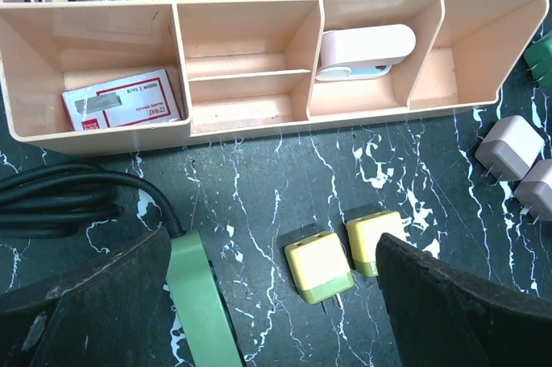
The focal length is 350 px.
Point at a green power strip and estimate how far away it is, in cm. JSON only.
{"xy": [202, 313], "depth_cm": 22.1}
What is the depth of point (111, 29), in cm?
19.2
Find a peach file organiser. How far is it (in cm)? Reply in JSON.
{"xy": [235, 48], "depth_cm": 24.6}
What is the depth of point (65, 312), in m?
0.077
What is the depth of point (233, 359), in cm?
22.6
